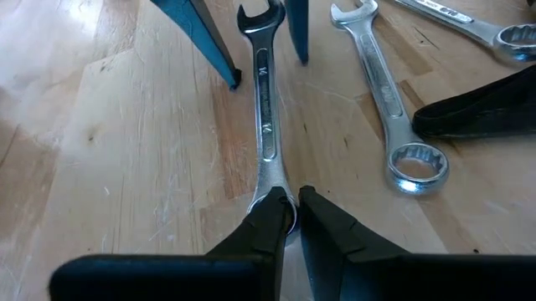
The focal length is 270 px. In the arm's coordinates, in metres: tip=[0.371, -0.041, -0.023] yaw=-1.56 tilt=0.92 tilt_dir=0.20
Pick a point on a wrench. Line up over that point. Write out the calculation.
Wrench: at (408, 150)
Going straight down, the gripper lands at: (294, 199)
Error right in the image ~ 0.041 m
Error up in the image ~ 0.007 m
Image right, in the arm's axes = (cos(yaw), sin(yaw)) = (cos(-1.56), sin(-1.56)) = (0.011, -1.000)
Image up, in the arm's axes = (-sin(yaw), cos(yaw)) = (1.000, 0.011)
Move = error right * image right + error up * image up = 0.041 * (0.011, -1.000) + 0.007 * (1.000, 0.011) = (0.007, -0.041) m
Target = tip + move = (0.371, -0.041) + (0.007, -0.041) = (0.378, -0.082) m
Length of the move = sqrt(0.007**2 + (-0.041)**2) = 0.042 m
Lined up to begin with (within 0.02 m)? 0.042 >= 0.02, so no
